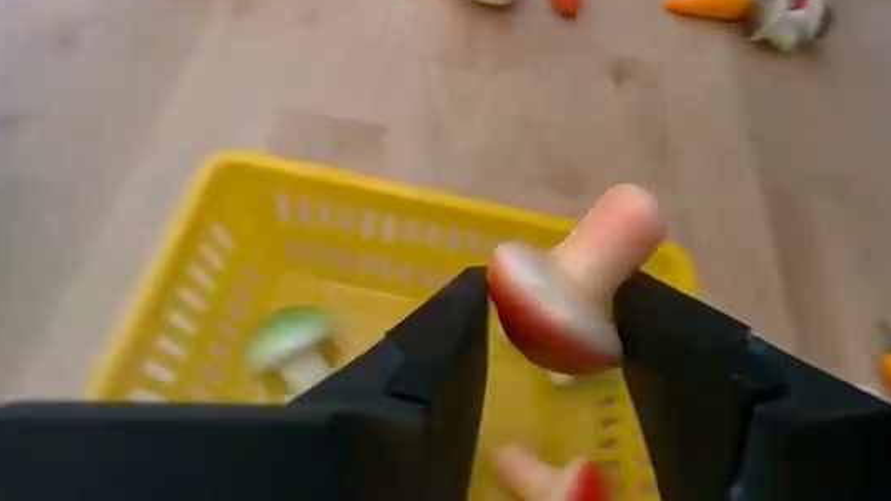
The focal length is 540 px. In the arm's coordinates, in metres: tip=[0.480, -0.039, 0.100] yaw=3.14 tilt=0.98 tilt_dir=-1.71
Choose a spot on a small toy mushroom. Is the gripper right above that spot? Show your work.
Small toy mushroom: pixel (565, 282)
Where the gripper would land: (552, 300)
Gap right in the image ≈ -0.001 m
Gap up in the image ≈ -0.003 m
Image right, in the arm's axes = (cos(yaw), sin(yaw)) = (cos(3.14), sin(3.14)) = (-1.000, 0.002)
Image up, in the arm's axes = (-sin(yaw), cos(yaw)) = (-0.002, -1.000)
Move = gap right · image right + gap up · image up = -0.001 · (-1.000, 0.002) + (-0.003) · (-0.002, -1.000) = (0.001, 0.003) m
Goal = tip + move = (0.480, -0.039) + (0.001, 0.003) = (0.481, -0.036) m
Distance to move = √(0.001² + 0.003²) = 0.003 m
Lined up (within 0.02 m)? 0.003 < 0.02, so yes
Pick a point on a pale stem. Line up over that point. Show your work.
Pale stem: pixel (612, 228)
Where the gripper would land: (552, 300)
Gap right in the image ≈ 0.008 m
Gap up in the image ≈ 0.007 m
Image right, in the arm's axes = (cos(yaw), sin(yaw)) = (cos(3.14), sin(3.14)) = (-1.000, 0.002)
Image up, in the arm's axes = (-sin(yaw), cos(yaw)) = (-0.002, -1.000)
Move = gap right · image right + gap up · image up = 0.008 · (-1.000, 0.002) + 0.007 · (-0.002, -1.000) = (-0.008, -0.007) m
Goal = tip + move = (0.480, -0.039) + (-0.008, -0.007) = (0.472, -0.046) m
Distance to move = √((-0.008)² + (-0.007)²) = 0.011 m
Already lined up (within 0.02 m)? 0.011 < 0.02, so yes
